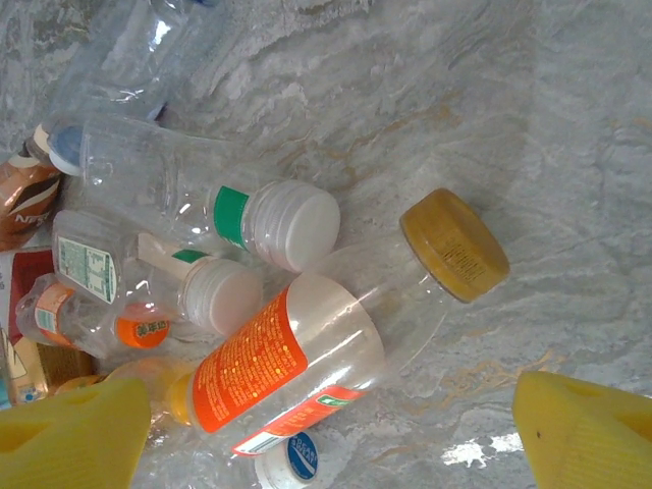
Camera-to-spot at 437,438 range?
about 18.5 centimeters
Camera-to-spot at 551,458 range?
about 8.0 centimeters
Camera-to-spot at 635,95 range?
about 13.0 centimeters
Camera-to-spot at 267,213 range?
about 16.9 centimeters
